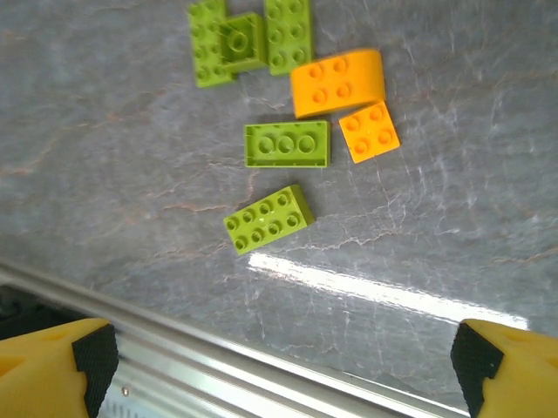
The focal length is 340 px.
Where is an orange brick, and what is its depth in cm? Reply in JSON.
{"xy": [369, 131], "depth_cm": 22.3}
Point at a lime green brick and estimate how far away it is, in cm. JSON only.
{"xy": [282, 213], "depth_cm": 24.7}
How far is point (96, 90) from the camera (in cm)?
33.1
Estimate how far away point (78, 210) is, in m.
0.366
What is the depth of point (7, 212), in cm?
42.2
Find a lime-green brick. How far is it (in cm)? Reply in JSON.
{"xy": [288, 16], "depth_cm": 23.5}
